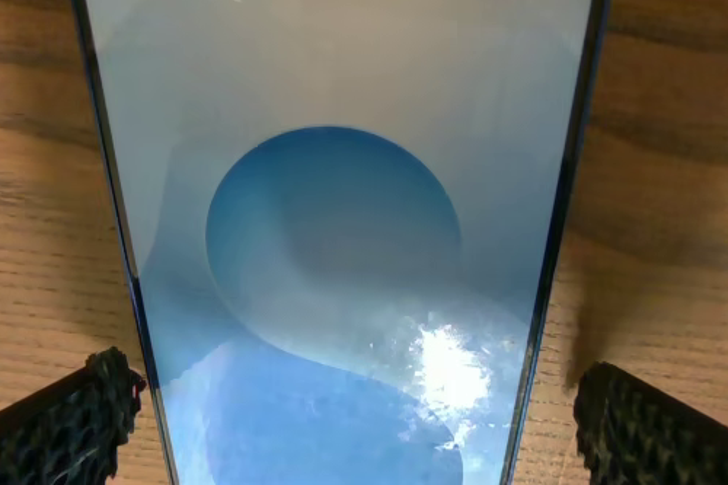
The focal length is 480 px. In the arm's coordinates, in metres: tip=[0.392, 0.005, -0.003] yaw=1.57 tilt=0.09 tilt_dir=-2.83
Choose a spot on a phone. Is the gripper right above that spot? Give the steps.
Phone: pixel (339, 99)
Going straight down, the gripper lands at: (350, 390)
Gap right in the picture ≈ -0.001 m
Gap up in the picture ≈ 0.058 m
Picture right, in the arm's axes = (cos(yaw), sin(yaw)) = (cos(1.57), sin(1.57)) = (0.001, 1.000)
Picture up, in the arm's axes = (-sin(yaw), cos(yaw)) = (-1.000, 0.001)
Move = gap right · picture right + gap up · picture up = -0.001 · (0.001, 1.000) + 0.058 · (-1.000, 0.001) = (-0.058, -0.001) m
New position = tip + move = (0.392, 0.005) + (-0.058, -0.001) = (0.334, 0.004) m
Length of the move = √((-0.058)² + (-0.001)²) = 0.058 m
Lined up (within 0.02 m)? 0.058 ≥ 0.02, so no
